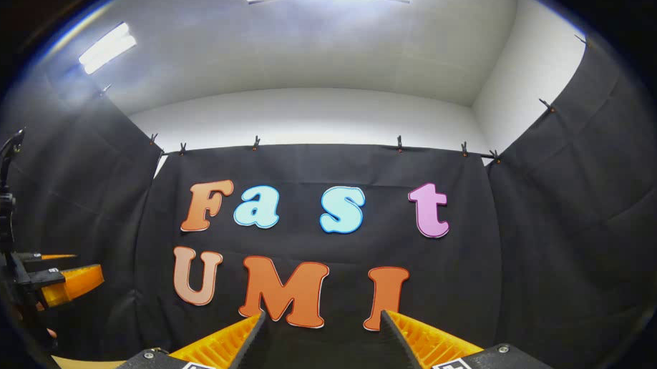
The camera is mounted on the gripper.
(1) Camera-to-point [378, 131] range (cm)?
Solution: ~234.0 cm
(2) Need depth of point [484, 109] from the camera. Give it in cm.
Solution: ~238.7 cm
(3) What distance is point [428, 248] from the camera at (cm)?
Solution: ~85.7 cm
